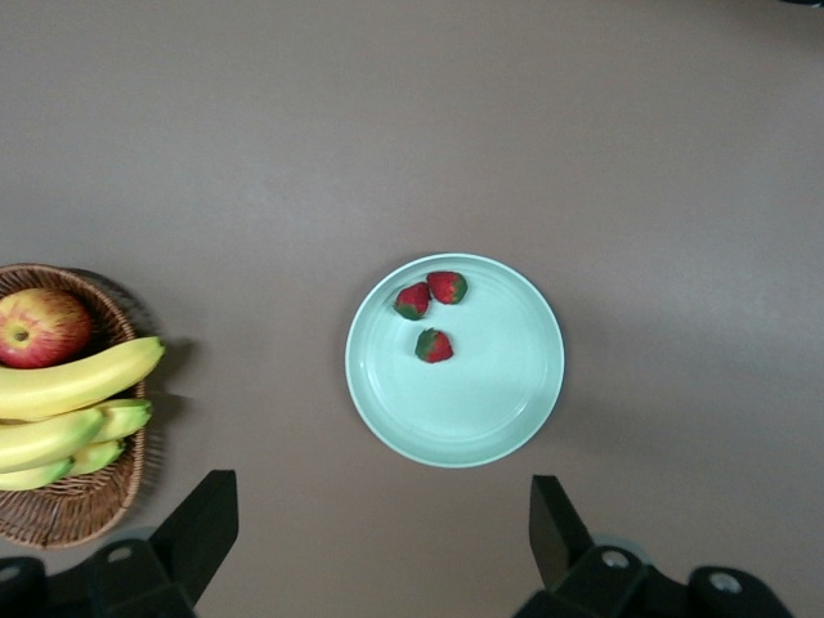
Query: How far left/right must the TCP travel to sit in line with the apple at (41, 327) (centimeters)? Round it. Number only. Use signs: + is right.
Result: -31
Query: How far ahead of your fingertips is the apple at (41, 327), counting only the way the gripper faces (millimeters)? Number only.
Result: 263
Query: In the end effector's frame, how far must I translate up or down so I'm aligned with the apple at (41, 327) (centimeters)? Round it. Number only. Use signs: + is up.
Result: 3
